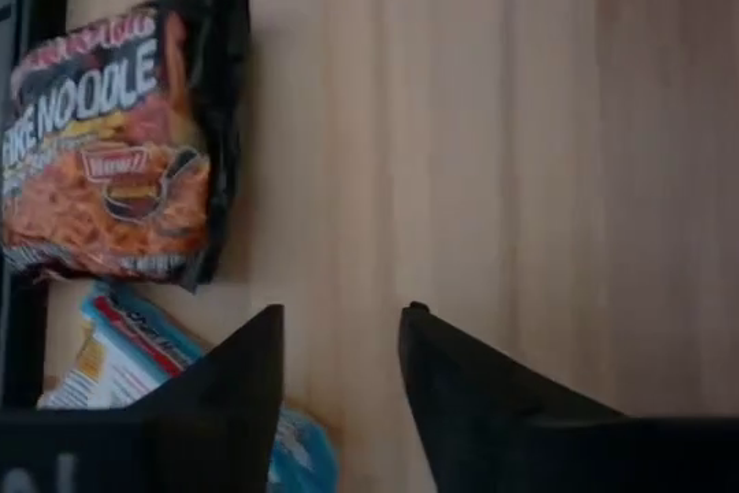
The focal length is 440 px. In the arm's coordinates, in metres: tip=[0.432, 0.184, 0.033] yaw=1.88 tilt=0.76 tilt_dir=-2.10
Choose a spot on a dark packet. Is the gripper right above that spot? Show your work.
Dark packet: pixel (115, 151)
Going straight down, the gripper lands at: (401, 328)
Gap right in the picture: about -0.091 m
Gap up in the picture: about 0.065 m
Picture right, in the arm's axes = (cos(yaw), sin(yaw)) = (cos(1.88), sin(1.88)) = (-0.304, 0.953)
Picture up, in the arm's axes = (-sin(yaw), cos(yaw)) = (-0.953, -0.304)
Move = gap right * picture right + gap up * picture up = -0.091 * (-0.304, 0.953) + 0.065 * (-0.953, -0.304) = (-0.034, -0.106) m
Target = tip + move = (0.432, 0.184) + (-0.034, -0.106) = (0.398, 0.078) m
Distance to move = sqrt((-0.034)^2 + (-0.106)^2) = 0.111 m
Lined up (within 0.02 m)? 0.111 >= 0.02, so no
